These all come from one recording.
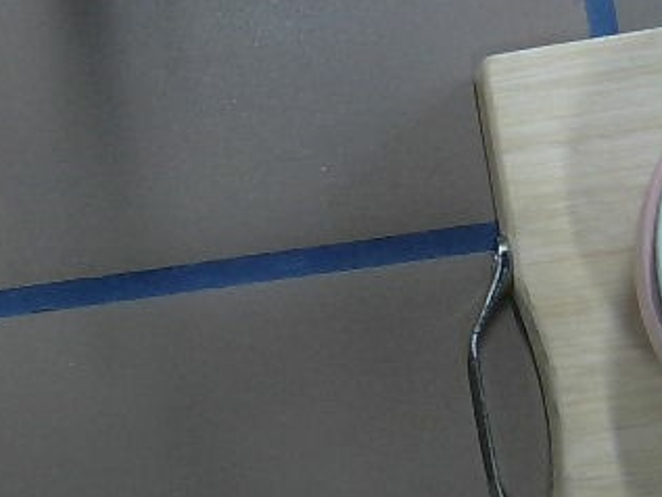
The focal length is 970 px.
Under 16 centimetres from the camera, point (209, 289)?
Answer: No.
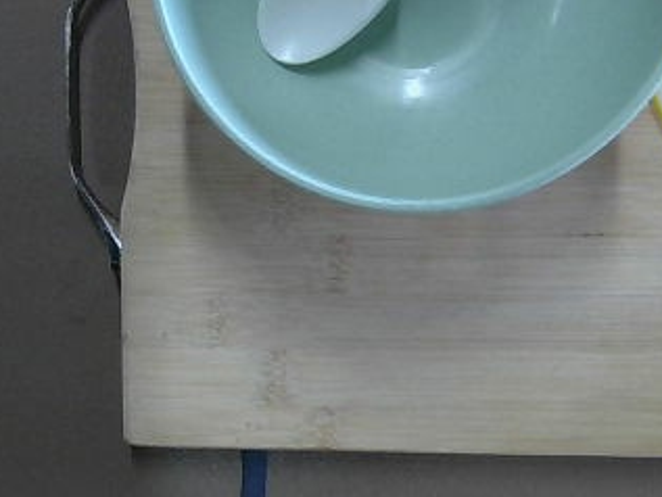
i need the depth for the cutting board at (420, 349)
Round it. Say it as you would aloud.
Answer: Thirty-two centimetres.
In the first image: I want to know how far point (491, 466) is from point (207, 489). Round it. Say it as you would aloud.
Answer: Ten centimetres.
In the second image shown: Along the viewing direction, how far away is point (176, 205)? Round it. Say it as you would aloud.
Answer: Thirty-one centimetres.
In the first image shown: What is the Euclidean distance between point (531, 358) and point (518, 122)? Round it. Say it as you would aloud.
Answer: Eight centimetres.
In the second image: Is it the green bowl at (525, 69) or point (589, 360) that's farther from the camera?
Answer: Point (589, 360).
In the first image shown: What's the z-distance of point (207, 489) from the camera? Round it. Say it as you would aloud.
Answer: Thirty-three centimetres.
